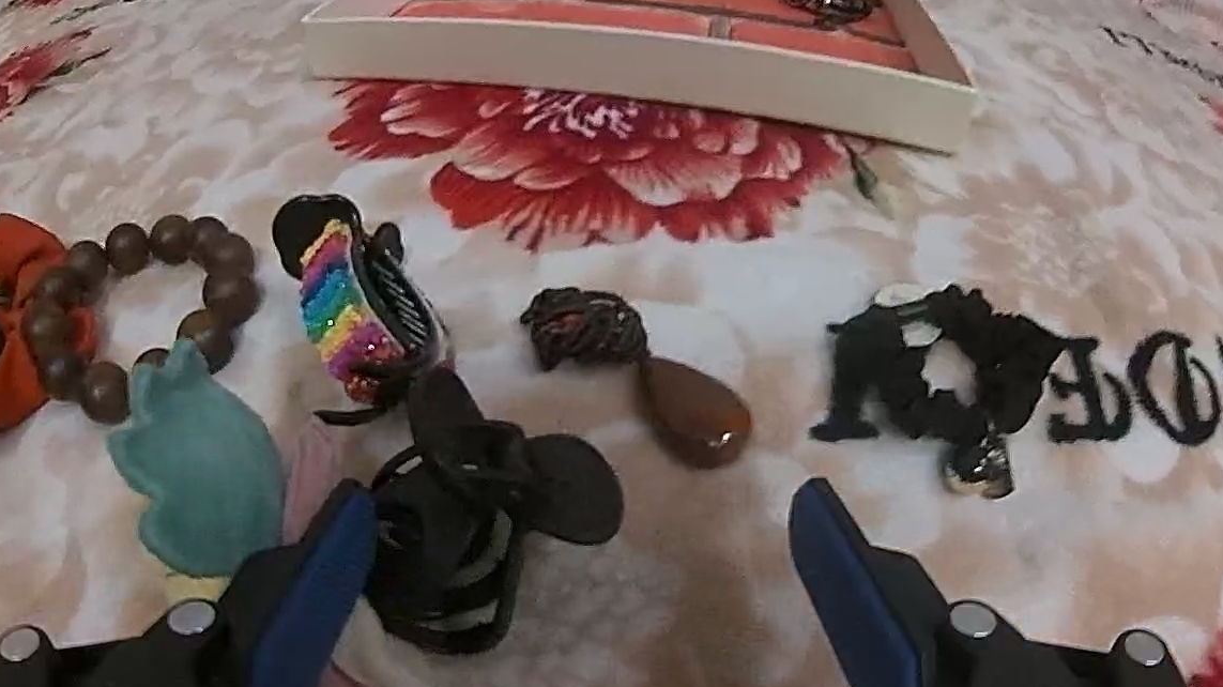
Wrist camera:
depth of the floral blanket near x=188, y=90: 32 cm.
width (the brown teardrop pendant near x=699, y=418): 3 cm.
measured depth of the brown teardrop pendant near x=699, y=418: 16 cm.
